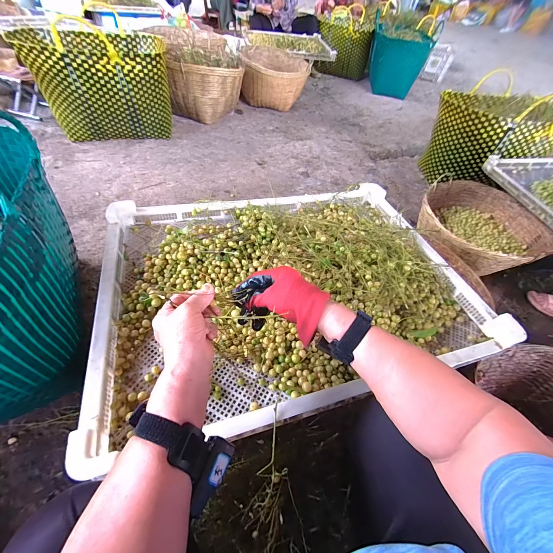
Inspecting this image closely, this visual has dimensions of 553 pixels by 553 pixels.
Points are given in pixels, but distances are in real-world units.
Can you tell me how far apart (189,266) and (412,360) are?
49.6cm

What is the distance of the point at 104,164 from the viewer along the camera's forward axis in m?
1.503

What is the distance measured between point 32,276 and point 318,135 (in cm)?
205.4

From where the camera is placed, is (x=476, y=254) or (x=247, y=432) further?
(x=476, y=254)

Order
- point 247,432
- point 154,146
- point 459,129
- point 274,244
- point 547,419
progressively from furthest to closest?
point 154,146 → point 459,129 → point 547,419 → point 274,244 → point 247,432

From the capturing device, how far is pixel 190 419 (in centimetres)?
26.6

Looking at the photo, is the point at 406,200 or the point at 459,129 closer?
the point at 459,129

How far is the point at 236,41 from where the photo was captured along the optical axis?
2009 mm

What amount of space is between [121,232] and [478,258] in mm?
1247

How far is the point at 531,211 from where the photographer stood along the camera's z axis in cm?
112.6

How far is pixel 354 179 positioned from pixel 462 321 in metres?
1.360

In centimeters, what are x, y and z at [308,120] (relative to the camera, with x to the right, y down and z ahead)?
(26.9, -128.6, 220.1)

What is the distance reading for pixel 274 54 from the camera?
2.297 meters

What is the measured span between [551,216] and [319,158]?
4.136 ft

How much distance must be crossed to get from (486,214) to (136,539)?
5.586ft

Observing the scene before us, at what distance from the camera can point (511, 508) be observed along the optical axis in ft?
0.648

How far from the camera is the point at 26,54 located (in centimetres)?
125.1

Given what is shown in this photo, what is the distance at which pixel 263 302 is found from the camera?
0.377 meters

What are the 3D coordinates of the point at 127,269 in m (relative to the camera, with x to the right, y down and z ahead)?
(-0.341, -0.016, 0.609)

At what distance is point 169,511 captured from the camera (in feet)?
0.734

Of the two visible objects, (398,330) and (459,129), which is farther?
(459,129)

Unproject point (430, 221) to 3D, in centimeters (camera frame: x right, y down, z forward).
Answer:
(69.1, -24.7, 119.6)

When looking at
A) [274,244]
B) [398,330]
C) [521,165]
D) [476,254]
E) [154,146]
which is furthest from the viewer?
[154,146]
